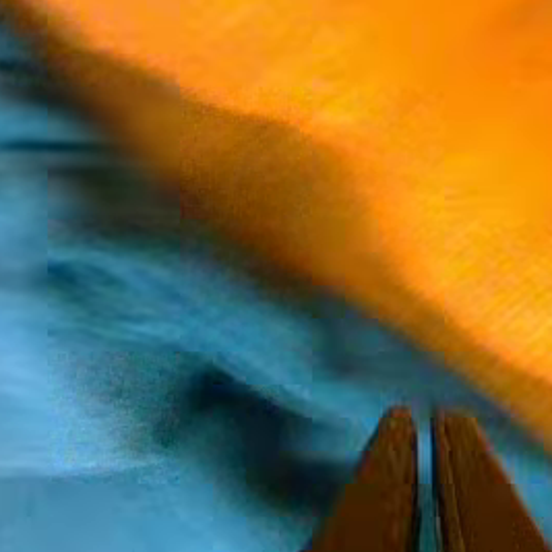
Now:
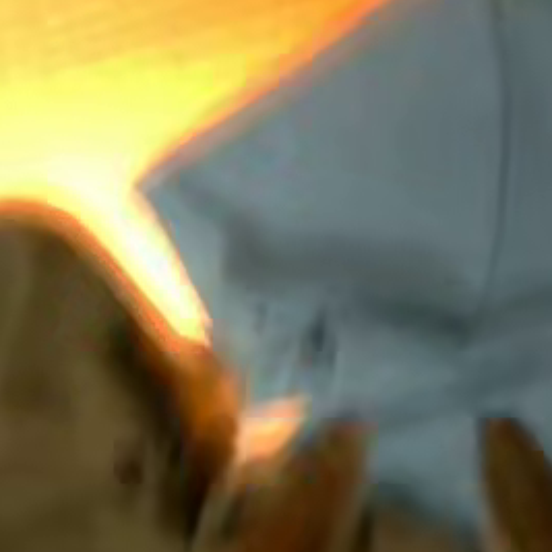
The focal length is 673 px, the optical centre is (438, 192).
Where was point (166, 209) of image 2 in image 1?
out of view
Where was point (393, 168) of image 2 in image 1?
out of view
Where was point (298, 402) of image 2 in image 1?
out of view
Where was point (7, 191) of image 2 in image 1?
out of view
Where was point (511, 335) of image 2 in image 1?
out of view
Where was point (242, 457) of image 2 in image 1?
out of view
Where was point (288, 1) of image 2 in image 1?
out of view
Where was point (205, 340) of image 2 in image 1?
out of view
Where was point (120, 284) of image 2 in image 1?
out of view
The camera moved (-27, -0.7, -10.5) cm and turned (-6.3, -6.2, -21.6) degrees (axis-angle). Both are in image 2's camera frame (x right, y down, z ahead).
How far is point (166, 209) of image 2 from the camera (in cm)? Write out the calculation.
Same point in image 1: out of view, so can't triangulate
Depth by eye: about 34.0 cm
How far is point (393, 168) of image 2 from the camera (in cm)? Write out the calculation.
Same point in image 1: out of view, so can't triangulate
Depth by eye: about 31.8 cm
